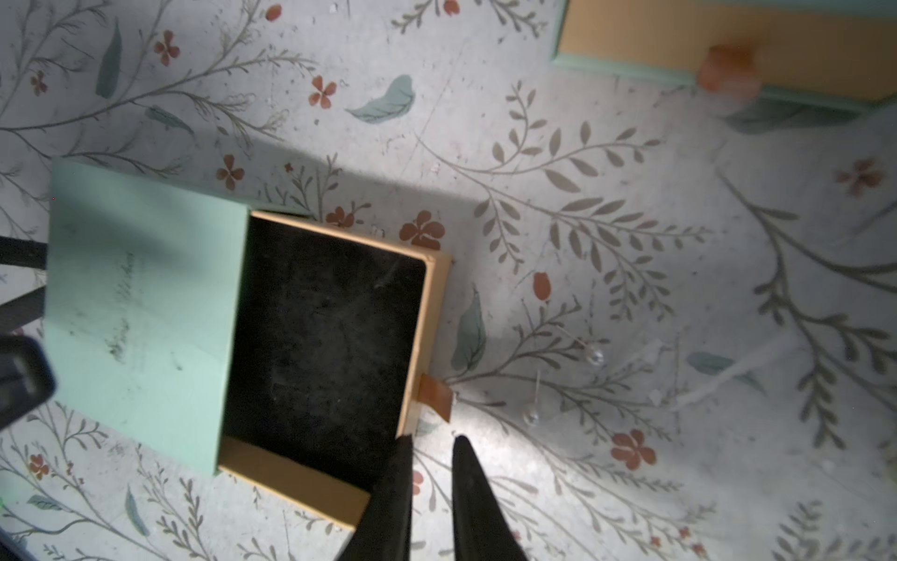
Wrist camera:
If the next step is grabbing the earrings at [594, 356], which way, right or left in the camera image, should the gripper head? right
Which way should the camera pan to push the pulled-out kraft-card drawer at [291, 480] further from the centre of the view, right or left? right
